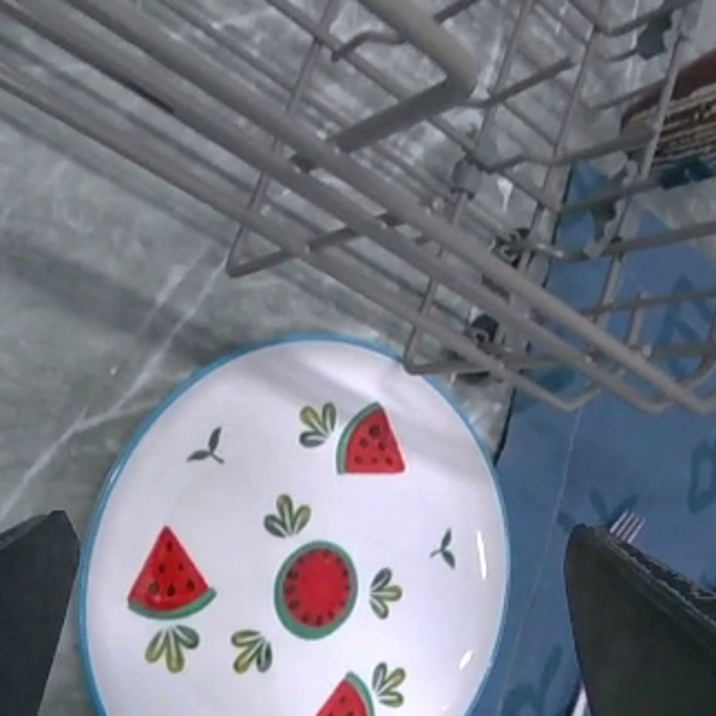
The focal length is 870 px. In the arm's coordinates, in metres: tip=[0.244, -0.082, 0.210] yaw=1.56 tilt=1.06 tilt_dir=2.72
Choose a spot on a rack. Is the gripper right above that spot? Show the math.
Rack: at (381, 80)
Where the gripper would land: (20, 506)
Offset right in the image ≈ 0.151 m
Offset up in the image ≈ 0.194 m
Image right, in the arm's axes = (cos(yaw), sin(yaw)) = (cos(1.56), sin(1.56)) = (0.011, 1.000)
Image up, in the arm's axes = (-sin(yaw), cos(yaw)) = (-1.000, 0.011)
Move = offset right × image right + offset up × image up = 0.151 × (0.011, 1.000) + 0.194 × (-1.000, 0.011) = (-0.192, 0.153) m
Goal = tip + move = (0.244, -0.082) + (-0.192, 0.153) = (0.052, 0.071) m
Distance to move = √((-0.192)² + 0.153²) = 0.246 m
Lined up (within 0.02 m)? 0.246 ≥ 0.02, so no
